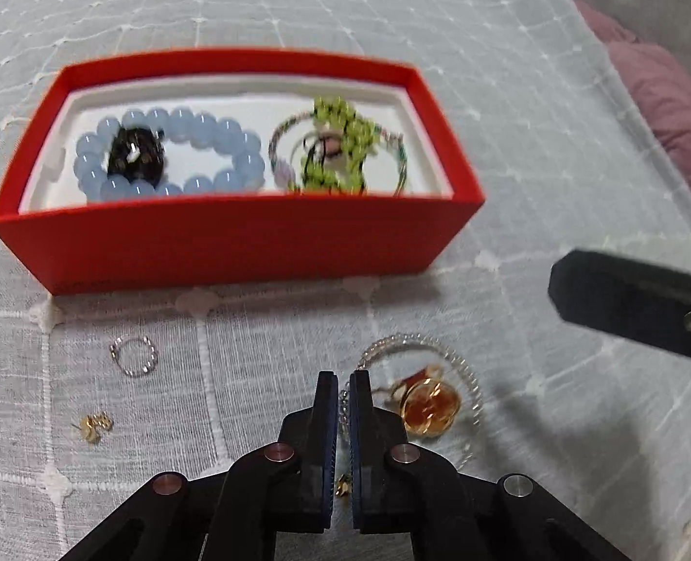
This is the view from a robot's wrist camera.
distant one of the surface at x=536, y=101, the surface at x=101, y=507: the surface at x=536, y=101
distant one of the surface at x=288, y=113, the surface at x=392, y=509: the surface at x=288, y=113
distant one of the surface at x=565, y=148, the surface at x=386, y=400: the surface at x=565, y=148
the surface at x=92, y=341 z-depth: 0.116 m
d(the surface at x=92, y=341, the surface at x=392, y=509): 0.125 m
